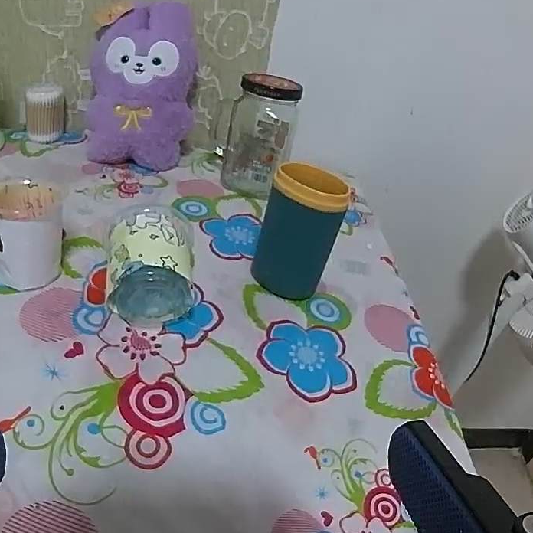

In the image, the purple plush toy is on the left.
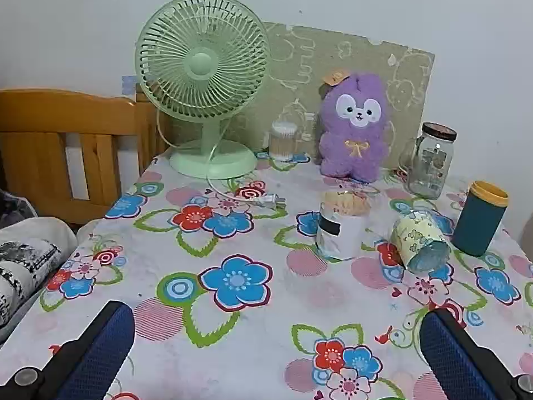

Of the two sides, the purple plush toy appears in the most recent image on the right.
